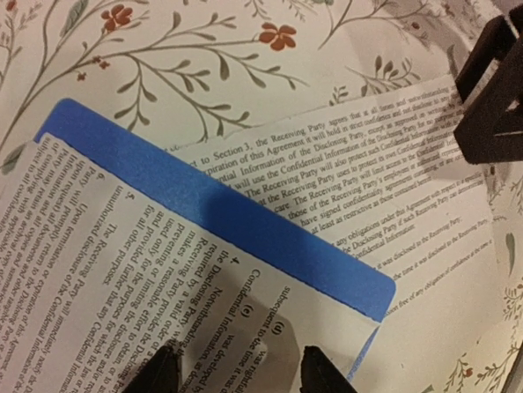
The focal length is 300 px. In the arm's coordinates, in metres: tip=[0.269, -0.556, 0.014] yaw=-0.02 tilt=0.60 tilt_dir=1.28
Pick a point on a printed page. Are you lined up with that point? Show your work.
Printed page: at (371, 174)
Going straight down, the gripper lands at: (236, 355)
Error right in the image ≈ 0.060 m
Error up in the image ≈ 0.070 m
Image right, in the arm's axes = (cos(yaw), sin(yaw)) = (cos(-0.02), sin(-0.02)) = (1.000, -0.020)
Image up, in the arm's axes = (-sin(yaw), cos(yaw)) = (0.020, 1.000)
Move = error right * image right + error up * image up = 0.060 * (1.000, -0.020) + 0.070 * (0.020, 1.000) = (0.061, 0.069) m
Target = tip + move = (0.269, -0.556) + (0.061, 0.069) = (0.330, -0.487) m
Length of the move = sqrt(0.061^2 + 0.069^2) = 0.092 m
Lined up (within 0.02 m)? 0.092 >= 0.02, so no
